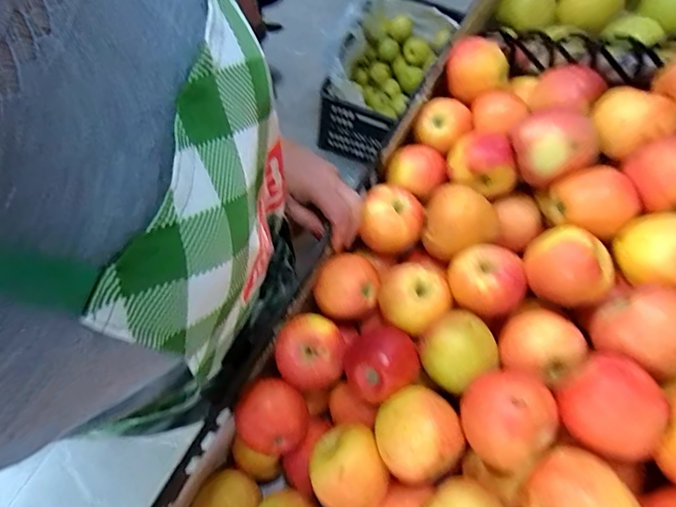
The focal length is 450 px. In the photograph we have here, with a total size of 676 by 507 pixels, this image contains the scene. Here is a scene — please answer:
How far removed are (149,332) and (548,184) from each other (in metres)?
0.390

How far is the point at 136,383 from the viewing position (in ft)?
0.733

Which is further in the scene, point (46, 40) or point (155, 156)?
point (155, 156)

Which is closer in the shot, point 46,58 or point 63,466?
point 46,58

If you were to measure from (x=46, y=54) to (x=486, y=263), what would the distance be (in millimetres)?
360

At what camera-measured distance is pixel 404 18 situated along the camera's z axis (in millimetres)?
1479

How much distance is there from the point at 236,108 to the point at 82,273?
0.119 metres

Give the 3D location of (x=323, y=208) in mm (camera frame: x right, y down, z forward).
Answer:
(-15, -45, 450)

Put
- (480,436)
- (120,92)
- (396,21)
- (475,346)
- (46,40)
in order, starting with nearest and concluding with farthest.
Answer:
(46,40)
(120,92)
(480,436)
(475,346)
(396,21)

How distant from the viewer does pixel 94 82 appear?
19.0 cm

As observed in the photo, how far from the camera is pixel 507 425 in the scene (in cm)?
33.2

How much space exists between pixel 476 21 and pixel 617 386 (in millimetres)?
472

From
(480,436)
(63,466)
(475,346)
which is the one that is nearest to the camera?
(480,436)

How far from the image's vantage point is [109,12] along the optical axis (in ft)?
0.641

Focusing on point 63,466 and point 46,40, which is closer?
point 46,40

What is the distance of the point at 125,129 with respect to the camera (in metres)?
0.198

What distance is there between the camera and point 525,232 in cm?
49.0

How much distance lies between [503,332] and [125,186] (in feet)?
1.108

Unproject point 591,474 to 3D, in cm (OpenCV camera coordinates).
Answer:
(17.2, 15.1, 31.9)

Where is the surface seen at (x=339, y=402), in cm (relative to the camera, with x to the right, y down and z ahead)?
(0.1, 14.9, 45.5)

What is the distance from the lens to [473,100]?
0.522 metres

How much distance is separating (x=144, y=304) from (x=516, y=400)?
0.885 feet

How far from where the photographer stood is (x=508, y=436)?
1.084ft
